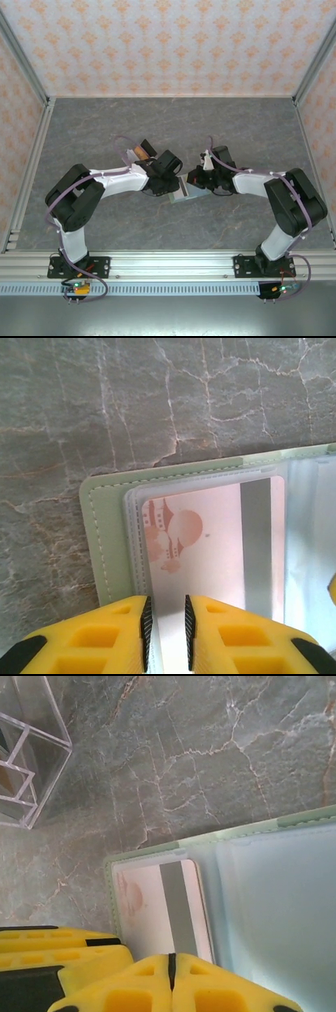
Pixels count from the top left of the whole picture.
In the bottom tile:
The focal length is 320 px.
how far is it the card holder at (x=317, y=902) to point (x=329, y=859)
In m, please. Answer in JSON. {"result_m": 0.013}
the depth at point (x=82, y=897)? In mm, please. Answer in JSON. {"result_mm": 199}
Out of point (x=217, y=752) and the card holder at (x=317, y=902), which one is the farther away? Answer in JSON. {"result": "point (x=217, y=752)"}
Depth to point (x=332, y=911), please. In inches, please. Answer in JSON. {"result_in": 3.4}
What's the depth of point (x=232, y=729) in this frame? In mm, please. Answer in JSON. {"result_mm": 107}
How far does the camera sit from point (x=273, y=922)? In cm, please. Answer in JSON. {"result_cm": 9.5}
